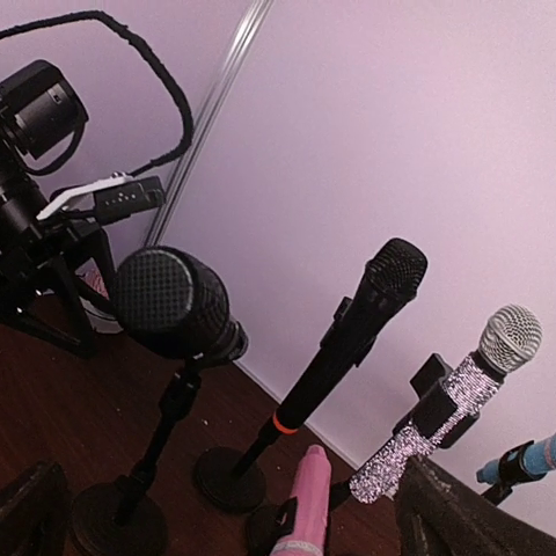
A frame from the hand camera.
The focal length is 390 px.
- Suppose the black microphone at (169, 300) and the pink microphone at (306, 518) were shifted, keeping their distances from the camera, so it looked straight through both. Which would be in front, the pink microphone at (306, 518) or the black microphone at (169, 300)?
- The black microphone
- Poking the black microphone at (169, 300) so it drifts away from the light blue microphone at (548, 456): left or right side, as the camera sees it?
- Right
- Which of the gripper's sides, right or left, faces the light blue microphone at (548, 456) from the wrist camera's view?
- Right
- Suppose both were swapped for identical balls at the same spots. Which ball would appear larger, the black microphone at (169, 300) or the pink microphone at (306, 518)?
- The black microphone
- Splitting the photo into two halves along a vertical line through the gripper, is the pink microphone at (306, 518) found in the right or left part?
- Right
- Should someone behind the camera, looking the same way, grab the black stand at (116, 520) with their right or left hand to avoid reaching across their body?
- Left
